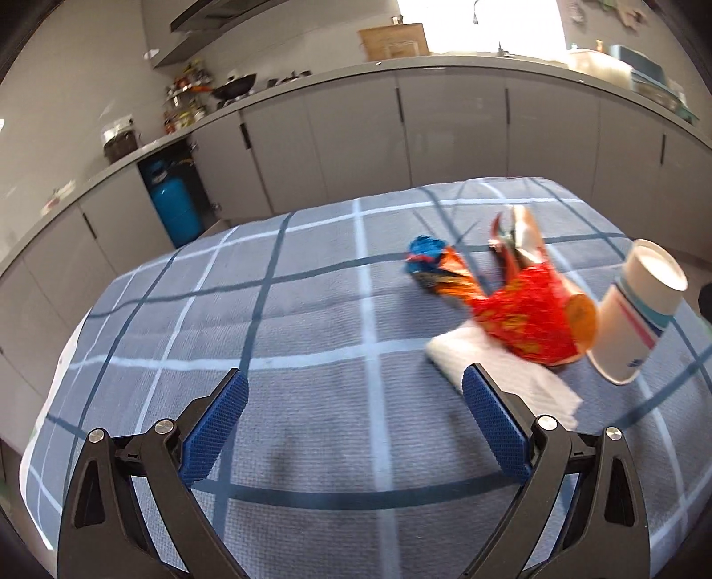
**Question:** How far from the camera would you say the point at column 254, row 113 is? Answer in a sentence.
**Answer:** The camera's distance to the point at column 254, row 113 comes out to 43.3 in.

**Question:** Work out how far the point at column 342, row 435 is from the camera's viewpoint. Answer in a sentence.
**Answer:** Relative to the camera, the point at column 342, row 435 sits at a depth of 5.9 in.

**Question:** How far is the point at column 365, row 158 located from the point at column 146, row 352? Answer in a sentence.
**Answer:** As the crow flies, the point at column 365, row 158 to the point at column 146, row 352 is 44.9 in.

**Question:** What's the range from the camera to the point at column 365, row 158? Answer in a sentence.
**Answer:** As far as I can tell, the point at column 365, row 158 is 44.1 in from the camera.

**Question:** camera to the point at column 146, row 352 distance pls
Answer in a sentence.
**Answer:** The camera is separated from the point at column 146, row 352 by 9.2 in.

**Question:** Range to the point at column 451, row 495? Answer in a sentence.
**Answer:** The point at column 451, row 495 lies at roughly 4.3 in from the camera.

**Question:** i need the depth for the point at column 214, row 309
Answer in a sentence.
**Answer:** The point at column 214, row 309 has a depth from the camera of 10.5 in.

